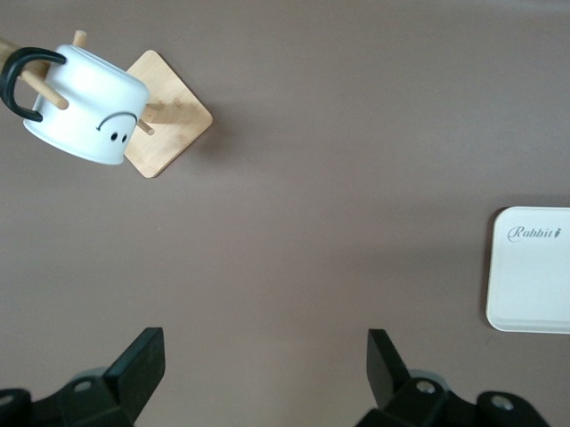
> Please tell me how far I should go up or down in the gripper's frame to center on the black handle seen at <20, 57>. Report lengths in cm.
It's 18.5 centimeters up.
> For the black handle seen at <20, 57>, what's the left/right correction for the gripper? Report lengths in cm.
Estimate: 21.4 centimeters to the left.
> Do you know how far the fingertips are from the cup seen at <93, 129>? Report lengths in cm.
Close to 27.7 centimeters.
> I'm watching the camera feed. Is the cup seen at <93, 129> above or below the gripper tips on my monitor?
In the photo, the cup seen at <93, 129> is above the gripper tips.
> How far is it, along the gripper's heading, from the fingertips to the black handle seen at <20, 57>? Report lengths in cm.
About 14.0 centimeters.
